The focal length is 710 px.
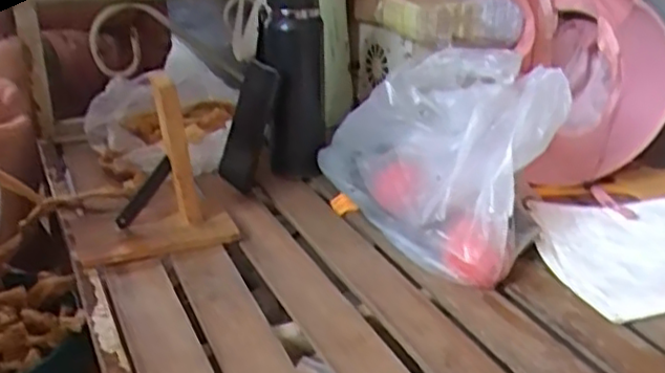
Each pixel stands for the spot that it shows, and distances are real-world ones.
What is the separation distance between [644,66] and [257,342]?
0.639m

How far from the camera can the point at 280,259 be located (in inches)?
32.19

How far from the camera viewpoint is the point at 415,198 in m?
0.785

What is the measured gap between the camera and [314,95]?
106.3 centimetres

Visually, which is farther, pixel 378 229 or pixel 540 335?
pixel 378 229

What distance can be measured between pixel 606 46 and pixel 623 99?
9.3cm

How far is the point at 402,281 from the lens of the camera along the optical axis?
0.784 metres

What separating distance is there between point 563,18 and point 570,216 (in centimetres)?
42.5

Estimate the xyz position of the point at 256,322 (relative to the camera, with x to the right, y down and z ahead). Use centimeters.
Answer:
(-7.2, 12.8, 67.3)

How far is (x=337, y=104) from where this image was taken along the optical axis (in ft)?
3.832

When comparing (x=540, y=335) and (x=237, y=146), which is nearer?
(x=540, y=335)

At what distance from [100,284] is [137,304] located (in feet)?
0.192

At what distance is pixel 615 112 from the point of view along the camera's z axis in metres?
1.008

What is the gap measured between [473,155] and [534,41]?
1.367 feet

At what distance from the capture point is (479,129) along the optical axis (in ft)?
2.506

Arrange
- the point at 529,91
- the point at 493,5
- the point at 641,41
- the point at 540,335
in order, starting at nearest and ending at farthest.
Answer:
the point at 540,335 < the point at 529,91 < the point at 641,41 < the point at 493,5

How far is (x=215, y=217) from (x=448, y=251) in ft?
0.921

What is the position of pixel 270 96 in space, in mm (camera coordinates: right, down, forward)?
(-85, -122, 973)

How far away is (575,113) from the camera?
1227 millimetres

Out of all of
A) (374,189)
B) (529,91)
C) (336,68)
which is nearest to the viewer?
(529,91)

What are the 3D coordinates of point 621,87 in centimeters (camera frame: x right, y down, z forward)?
(41.0, -14.0, 101.1)

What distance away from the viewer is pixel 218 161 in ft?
3.360

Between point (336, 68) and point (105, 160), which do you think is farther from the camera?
point (336, 68)
